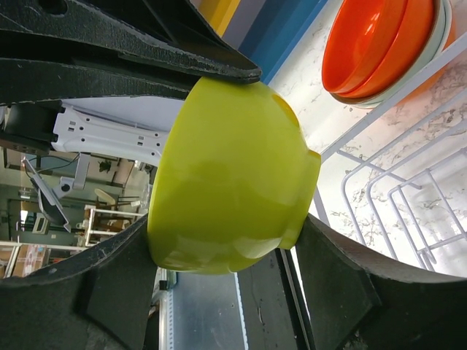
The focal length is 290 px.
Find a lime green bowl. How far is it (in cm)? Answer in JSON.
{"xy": [234, 187], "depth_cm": 10.8}
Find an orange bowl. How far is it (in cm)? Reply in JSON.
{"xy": [365, 27], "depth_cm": 28.9}
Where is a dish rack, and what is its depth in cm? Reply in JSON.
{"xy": [422, 179], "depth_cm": 27.9}
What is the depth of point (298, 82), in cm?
49.1
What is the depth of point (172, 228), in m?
0.109
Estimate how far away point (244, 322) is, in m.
0.483
